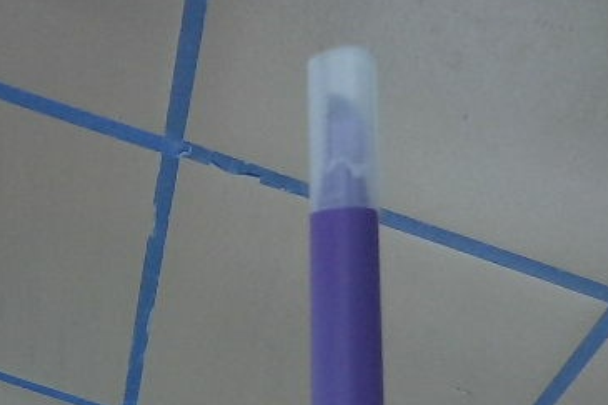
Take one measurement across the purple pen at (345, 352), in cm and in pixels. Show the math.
Real size: about 1.5 cm
Endpoints: (311, 353), (380, 352)
Apparent size = sqrt((380 - 311)^2 + (353 - 352)^2) = 69 px
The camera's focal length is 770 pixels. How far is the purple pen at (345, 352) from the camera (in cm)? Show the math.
Depth = focal length * real size / apparent size = 770 * 1.5 / 69 = 16.7 cm
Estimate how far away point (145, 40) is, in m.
0.349
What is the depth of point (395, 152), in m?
0.359
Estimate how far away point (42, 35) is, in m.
0.359
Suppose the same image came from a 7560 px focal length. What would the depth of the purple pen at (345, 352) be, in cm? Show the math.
Depth = focal length * real size / apparent size = 7560 * 1.5 / 69 = 164.3 cm
